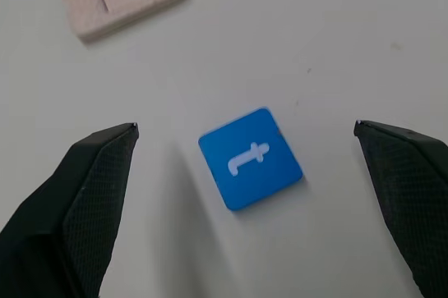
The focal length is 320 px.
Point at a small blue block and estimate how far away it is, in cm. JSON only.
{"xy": [249, 158], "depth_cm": 12.2}
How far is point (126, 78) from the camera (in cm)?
15.6
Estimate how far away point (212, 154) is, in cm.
12.3
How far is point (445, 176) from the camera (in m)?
0.064
